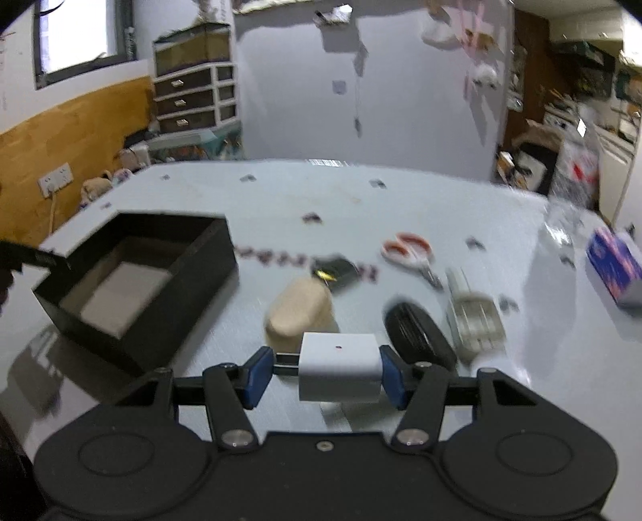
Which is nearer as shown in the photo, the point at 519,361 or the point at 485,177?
the point at 519,361

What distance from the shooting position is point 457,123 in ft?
3.282

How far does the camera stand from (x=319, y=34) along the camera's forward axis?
902 millimetres

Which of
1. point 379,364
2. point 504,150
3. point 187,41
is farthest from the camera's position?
point 504,150

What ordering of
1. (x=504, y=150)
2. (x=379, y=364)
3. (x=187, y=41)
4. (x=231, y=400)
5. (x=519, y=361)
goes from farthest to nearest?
(x=504, y=150) > (x=187, y=41) > (x=519, y=361) > (x=379, y=364) > (x=231, y=400)

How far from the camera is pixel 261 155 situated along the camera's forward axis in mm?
1314

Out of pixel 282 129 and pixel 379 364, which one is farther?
pixel 282 129

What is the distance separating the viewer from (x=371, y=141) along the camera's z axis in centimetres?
115.0

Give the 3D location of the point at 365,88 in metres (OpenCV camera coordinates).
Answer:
(0.151, -0.758, 1.020)

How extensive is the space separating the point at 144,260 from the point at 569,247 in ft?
2.118

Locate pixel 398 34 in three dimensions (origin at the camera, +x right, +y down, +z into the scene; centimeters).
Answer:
(26.7, -92.5, 83.3)

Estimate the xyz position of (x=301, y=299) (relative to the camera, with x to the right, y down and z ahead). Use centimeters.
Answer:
(-2.1, 1.8, 24.5)

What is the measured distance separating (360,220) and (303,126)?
97.3cm

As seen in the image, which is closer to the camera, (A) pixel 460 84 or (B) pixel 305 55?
(A) pixel 460 84

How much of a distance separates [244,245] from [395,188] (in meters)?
0.288

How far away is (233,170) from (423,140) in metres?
0.827

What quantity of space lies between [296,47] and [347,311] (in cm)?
120.1

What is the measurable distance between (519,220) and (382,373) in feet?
1.489

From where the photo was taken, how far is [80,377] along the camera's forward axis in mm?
214

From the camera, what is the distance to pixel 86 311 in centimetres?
28.4

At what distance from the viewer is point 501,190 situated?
52.0 centimetres

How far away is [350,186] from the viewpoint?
0.515 meters

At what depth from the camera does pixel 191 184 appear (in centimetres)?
56.9
